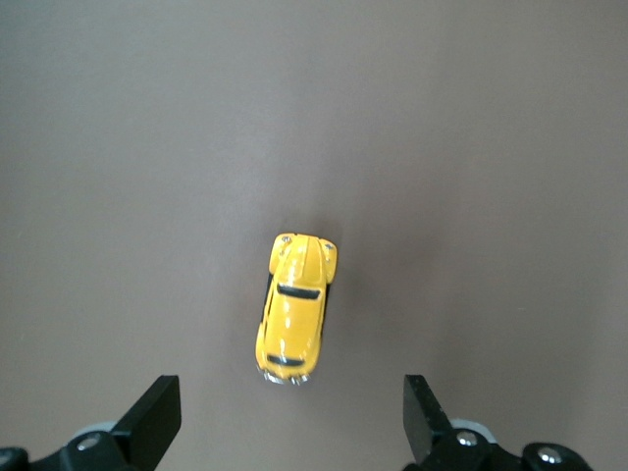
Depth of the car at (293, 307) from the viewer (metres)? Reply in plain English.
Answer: The z-distance from the camera to the car at (293, 307) is 0.259 metres.
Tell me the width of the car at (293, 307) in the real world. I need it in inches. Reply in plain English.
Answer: The estimated width of the car at (293, 307) is 1.7 inches.
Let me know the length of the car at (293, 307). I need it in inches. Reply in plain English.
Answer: Based on the photo, the length of the car at (293, 307) is estimated at 4.3 inches.
